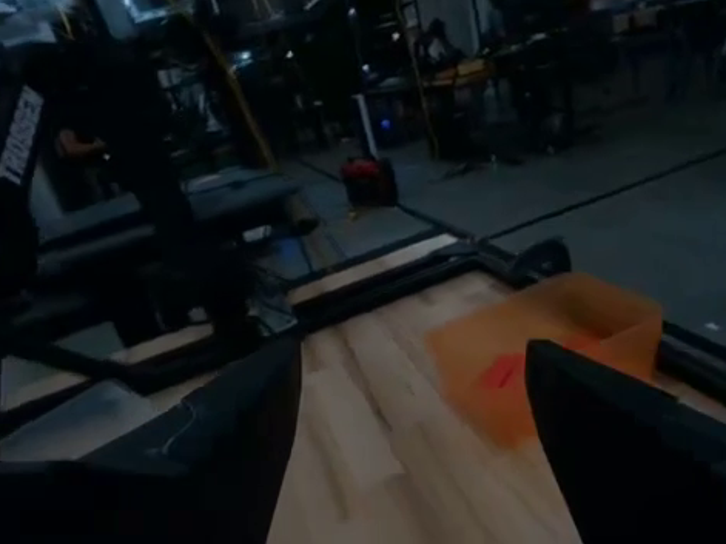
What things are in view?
Orange bin, red objects, gripper jaws, wooden tabletop, black frame, red and black bag-like object on the floor
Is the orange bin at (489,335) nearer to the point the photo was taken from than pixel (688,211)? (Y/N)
Y
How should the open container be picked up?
Grip one of its upright side walls
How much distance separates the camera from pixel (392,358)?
58.7 cm
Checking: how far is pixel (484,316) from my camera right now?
50.7 cm
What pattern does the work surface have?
Wood-grain planks
